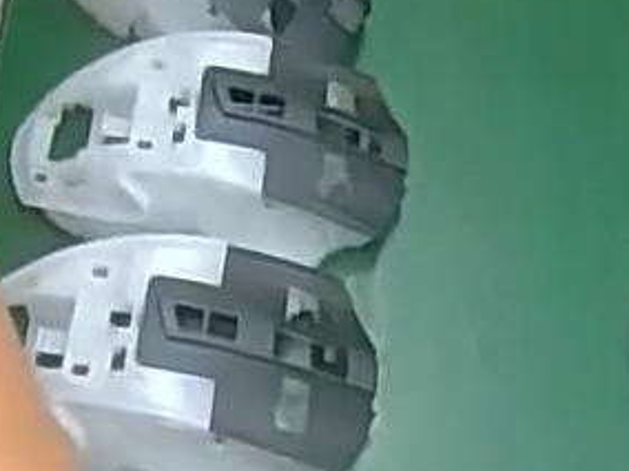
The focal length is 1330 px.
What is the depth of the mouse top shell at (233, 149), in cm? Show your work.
Edges: (21, 122), (408, 169)
Physical size ≈ 11.6 cm
Size in the image = √((408 - 21)² + (169 - 122)²) = 390 px
Distance from the camera = focal length × physical size / size in the image = 1330 × 11.6 / 390 = 39.6 cm
